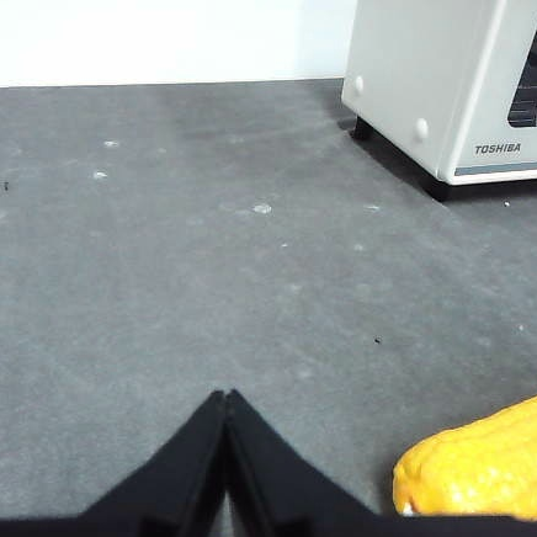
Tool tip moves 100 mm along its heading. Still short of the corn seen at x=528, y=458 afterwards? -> No.
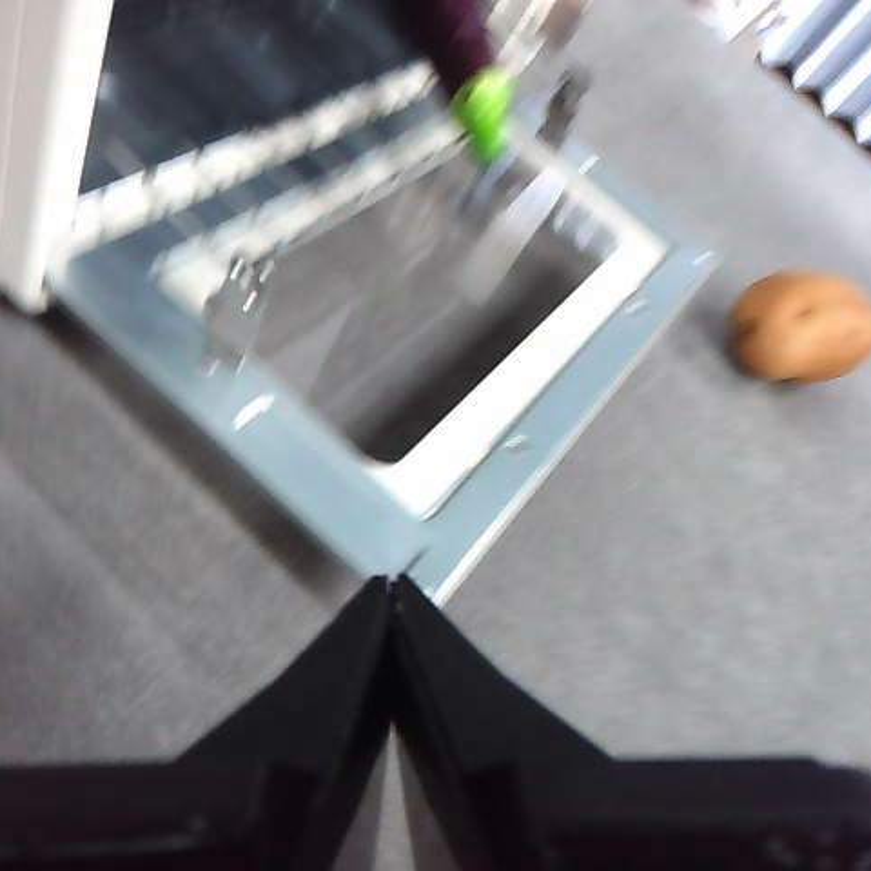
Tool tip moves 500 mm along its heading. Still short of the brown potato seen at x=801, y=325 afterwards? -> No.
